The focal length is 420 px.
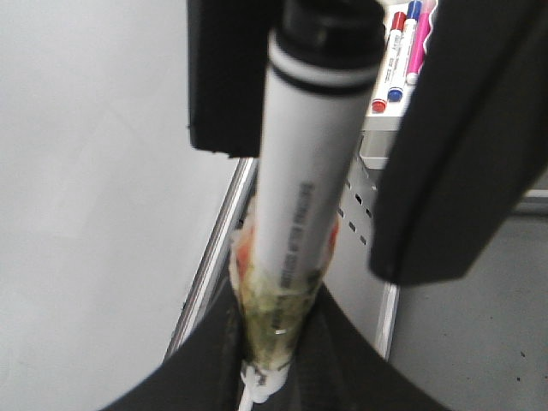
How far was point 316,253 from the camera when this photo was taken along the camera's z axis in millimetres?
81

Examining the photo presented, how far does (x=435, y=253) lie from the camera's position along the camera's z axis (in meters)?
0.06

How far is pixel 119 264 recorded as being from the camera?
231 millimetres

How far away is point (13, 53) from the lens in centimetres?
18.5

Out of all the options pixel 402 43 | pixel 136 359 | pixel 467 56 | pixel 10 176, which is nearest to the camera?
pixel 467 56

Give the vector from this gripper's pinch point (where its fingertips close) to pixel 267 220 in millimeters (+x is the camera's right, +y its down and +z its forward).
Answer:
(-1, -27, -41)

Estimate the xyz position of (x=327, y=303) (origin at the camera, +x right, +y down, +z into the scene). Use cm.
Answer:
(1.2, 2.6, 9.7)

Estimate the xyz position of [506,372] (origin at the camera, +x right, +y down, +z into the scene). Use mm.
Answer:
(484, 383, 890)

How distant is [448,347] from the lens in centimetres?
96.5

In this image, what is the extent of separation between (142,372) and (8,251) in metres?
0.11

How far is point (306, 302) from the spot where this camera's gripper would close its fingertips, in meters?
0.03

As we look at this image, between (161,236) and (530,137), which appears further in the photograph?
(161,236)

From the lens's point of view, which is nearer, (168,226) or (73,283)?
(73,283)

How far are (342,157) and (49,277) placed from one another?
0.18 metres

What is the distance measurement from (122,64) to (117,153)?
48mm

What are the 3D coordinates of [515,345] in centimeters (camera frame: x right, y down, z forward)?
(51.1, 33.4, 90.7)

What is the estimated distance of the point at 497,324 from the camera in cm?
94.2

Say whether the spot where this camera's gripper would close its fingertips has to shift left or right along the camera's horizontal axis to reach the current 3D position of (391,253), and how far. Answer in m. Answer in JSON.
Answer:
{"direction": "right", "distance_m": 0.017}

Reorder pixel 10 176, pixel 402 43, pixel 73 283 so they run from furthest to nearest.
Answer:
1. pixel 402 43
2. pixel 73 283
3. pixel 10 176

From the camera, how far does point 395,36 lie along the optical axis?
517mm

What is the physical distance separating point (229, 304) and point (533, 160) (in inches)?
2.56

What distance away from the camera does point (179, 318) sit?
0.27m

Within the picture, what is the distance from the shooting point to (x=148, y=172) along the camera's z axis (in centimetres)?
24.7

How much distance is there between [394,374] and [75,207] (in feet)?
0.60

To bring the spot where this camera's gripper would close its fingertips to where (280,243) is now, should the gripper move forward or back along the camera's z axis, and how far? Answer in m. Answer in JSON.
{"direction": "back", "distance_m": 0.039}

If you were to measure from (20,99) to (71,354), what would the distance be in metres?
0.12

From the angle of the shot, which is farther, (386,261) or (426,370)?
(426,370)
